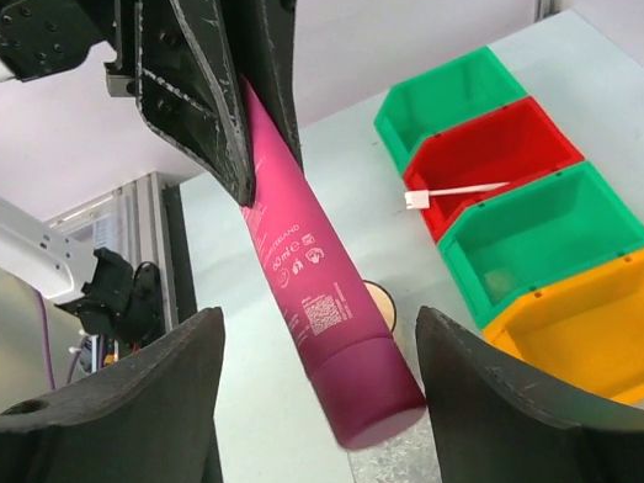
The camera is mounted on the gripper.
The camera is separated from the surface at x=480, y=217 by 537mm.
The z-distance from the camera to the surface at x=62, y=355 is 697mm.
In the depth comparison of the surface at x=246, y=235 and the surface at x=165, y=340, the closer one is the surface at x=165, y=340.
